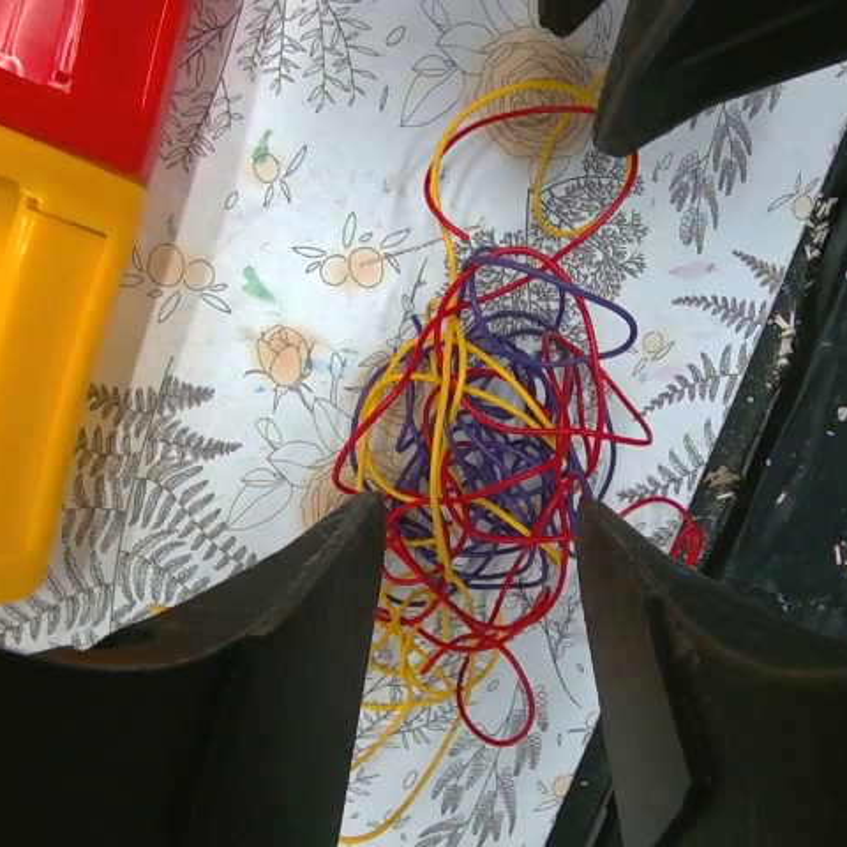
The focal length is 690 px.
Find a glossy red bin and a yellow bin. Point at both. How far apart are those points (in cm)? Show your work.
Glossy red bin: pixel (78, 74), depth ≈ 15.9 cm
Yellow bin: pixel (34, 224), depth ≈ 16.4 cm
Difference across the image ≈ 3.6 cm
Depth difference = 16.4 - 15.9 = 0.5 cm
Straight-line distance = √(difference across the image² + depth difference²) = √(3.6² + 0.5²) = 3.6 cm
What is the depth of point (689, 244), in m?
0.241
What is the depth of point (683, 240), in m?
0.240
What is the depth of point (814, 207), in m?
0.247
